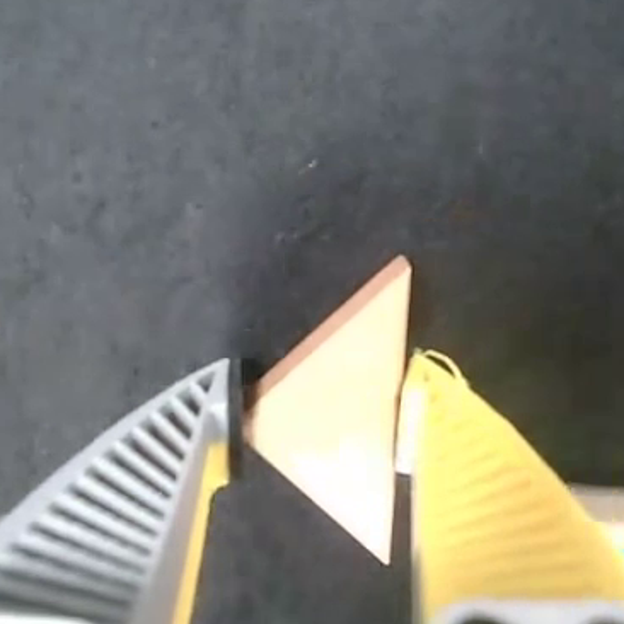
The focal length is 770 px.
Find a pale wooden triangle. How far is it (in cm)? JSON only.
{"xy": [336, 411], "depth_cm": 11.7}
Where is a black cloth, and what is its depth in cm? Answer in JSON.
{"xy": [23, 72], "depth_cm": 10.0}
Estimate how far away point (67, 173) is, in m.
0.105
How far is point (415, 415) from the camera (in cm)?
11.5
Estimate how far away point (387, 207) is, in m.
0.106
